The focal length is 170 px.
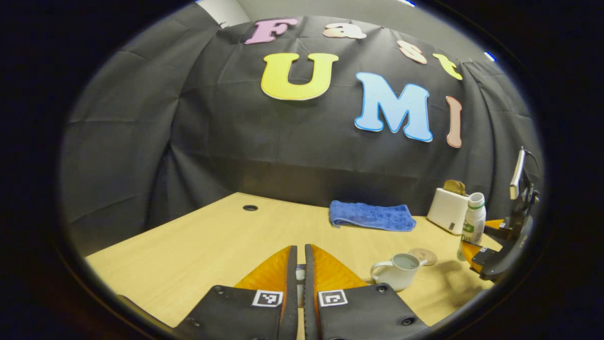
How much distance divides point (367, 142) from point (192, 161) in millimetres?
821

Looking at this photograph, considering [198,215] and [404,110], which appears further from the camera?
[404,110]

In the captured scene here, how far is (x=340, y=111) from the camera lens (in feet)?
2.043

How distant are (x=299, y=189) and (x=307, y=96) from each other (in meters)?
0.452

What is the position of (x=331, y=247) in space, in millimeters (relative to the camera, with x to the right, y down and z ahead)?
(79, 227, 365)

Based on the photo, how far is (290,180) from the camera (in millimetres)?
687

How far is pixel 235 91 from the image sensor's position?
2.015 ft

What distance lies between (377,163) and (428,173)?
0.928 feet

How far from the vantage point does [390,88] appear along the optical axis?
22.87 inches

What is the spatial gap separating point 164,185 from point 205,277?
724 millimetres

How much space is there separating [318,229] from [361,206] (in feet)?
0.844

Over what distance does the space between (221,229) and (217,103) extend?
61.6 cm

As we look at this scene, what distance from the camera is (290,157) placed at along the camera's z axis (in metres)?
0.659

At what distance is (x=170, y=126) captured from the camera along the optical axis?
1.995ft

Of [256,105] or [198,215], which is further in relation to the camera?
[256,105]

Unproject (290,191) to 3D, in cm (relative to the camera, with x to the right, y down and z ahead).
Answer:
(-5.1, 10.6, 70.1)

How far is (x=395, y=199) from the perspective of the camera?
627mm

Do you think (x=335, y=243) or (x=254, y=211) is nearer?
(x=335, y=243)

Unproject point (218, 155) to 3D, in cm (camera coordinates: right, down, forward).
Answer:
(-38.3, -8.1, 66.3)

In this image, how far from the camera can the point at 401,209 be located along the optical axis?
1.912 feet

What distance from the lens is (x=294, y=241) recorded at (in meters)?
0.382
